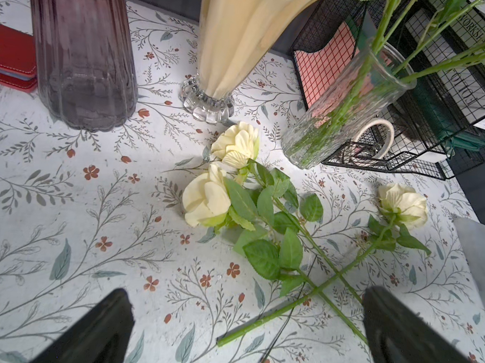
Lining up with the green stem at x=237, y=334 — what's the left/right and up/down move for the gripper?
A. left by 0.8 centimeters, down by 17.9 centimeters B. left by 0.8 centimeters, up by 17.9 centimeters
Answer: A
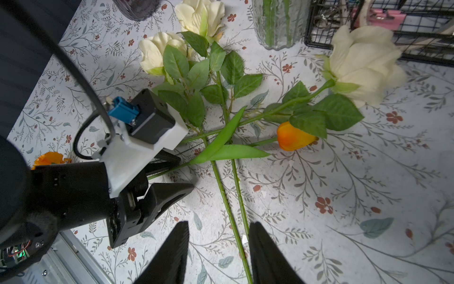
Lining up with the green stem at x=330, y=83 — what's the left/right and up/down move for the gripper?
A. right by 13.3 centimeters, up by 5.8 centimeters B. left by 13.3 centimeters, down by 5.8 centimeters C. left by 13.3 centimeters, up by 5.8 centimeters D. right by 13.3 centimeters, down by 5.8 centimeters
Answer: A
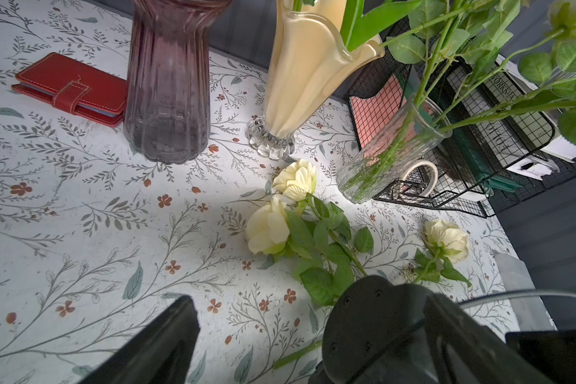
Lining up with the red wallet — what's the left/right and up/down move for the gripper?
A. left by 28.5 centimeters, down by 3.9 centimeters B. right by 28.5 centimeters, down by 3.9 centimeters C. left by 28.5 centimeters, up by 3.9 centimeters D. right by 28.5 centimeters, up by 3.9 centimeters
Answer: C
